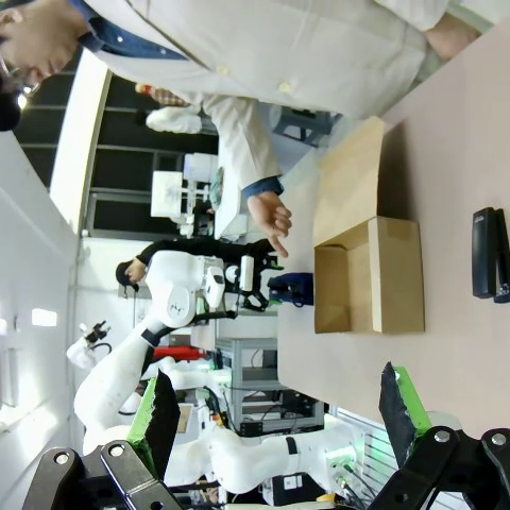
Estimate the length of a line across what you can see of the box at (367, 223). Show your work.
True size ≈ 40.2 cm
Edges: (366, 121), (369, 332)
Size in the image = √((369 − 366)² + (332 − 121)²) = 211 px
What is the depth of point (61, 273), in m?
5.069
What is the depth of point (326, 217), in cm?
76.0
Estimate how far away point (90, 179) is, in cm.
638.4
